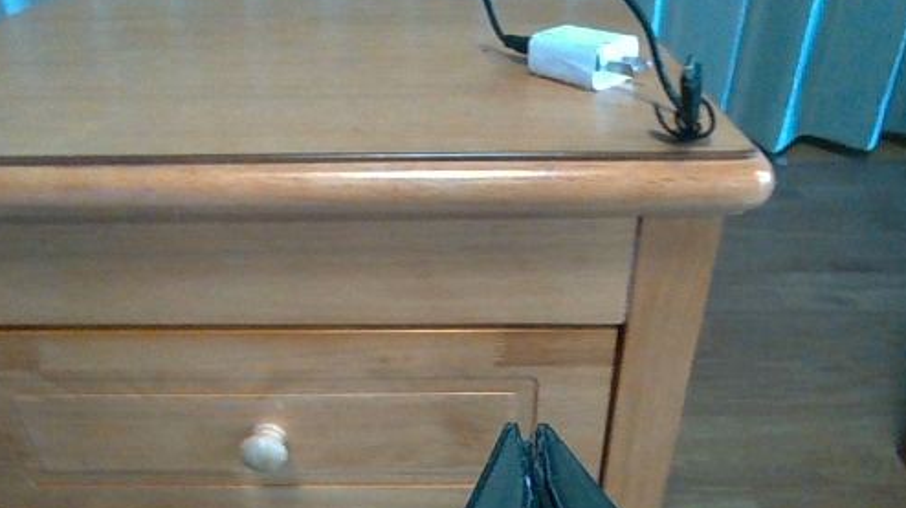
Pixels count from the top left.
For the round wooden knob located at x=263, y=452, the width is 2.4 cm.
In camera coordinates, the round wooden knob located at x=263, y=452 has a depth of 38.2 cm.
